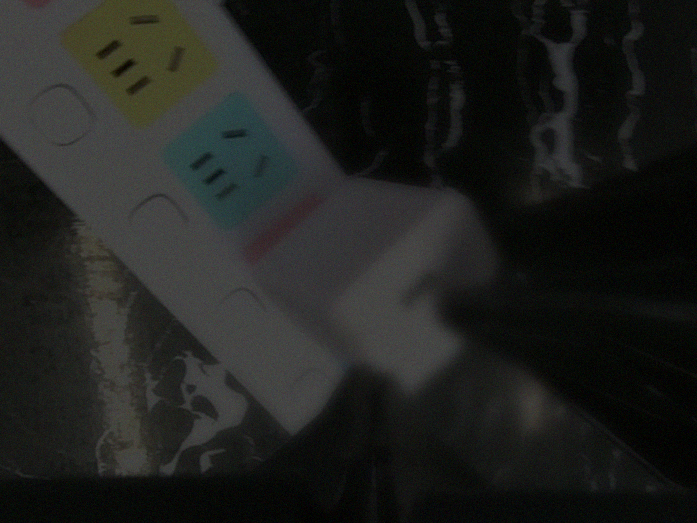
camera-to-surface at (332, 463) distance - 8.2 cm
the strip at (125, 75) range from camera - 18.9 cm
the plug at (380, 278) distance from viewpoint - 15.5 cm
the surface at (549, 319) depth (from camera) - 14.1 cm
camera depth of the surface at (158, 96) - 19.2 cm
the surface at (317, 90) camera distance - 23.3 cm
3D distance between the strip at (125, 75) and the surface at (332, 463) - 15.2 cm
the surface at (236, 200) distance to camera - 20.4 cm
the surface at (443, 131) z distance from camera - 24.9 cm
